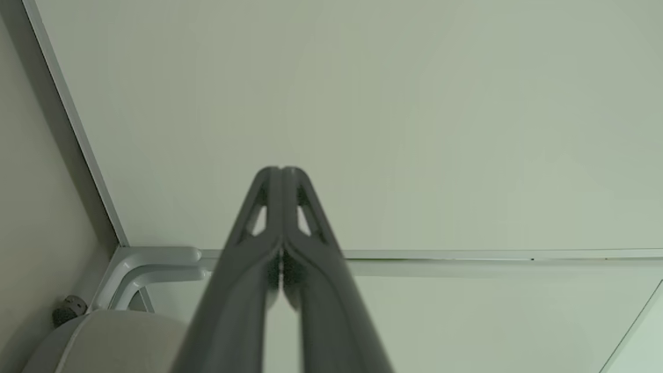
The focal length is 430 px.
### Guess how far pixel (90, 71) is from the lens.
About 63.8 cm.

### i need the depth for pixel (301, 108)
About 70.4 cm.

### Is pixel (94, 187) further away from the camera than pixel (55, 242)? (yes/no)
Yes.

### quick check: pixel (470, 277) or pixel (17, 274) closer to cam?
Pixel (17, 274).

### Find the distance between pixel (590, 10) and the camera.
About 61.4 cm.

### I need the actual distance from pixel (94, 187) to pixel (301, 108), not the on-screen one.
About 51.8 cm.

